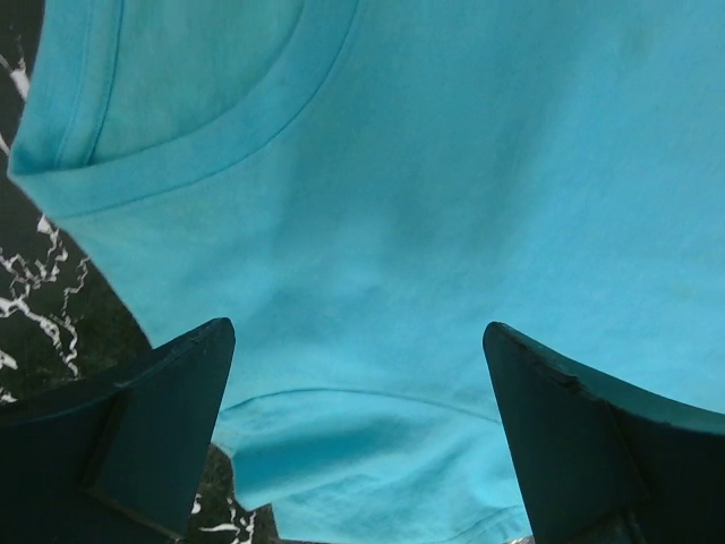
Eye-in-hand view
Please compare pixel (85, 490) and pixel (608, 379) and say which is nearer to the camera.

Pixel (85, 490).

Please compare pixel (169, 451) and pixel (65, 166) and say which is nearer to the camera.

Pixel (169, 451).

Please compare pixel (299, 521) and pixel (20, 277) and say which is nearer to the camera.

Pixel (20, 277).

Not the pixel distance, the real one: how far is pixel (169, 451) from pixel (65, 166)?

11.8 cm.

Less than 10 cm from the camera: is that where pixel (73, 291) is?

No.

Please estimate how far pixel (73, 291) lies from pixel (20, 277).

2.2 cm.

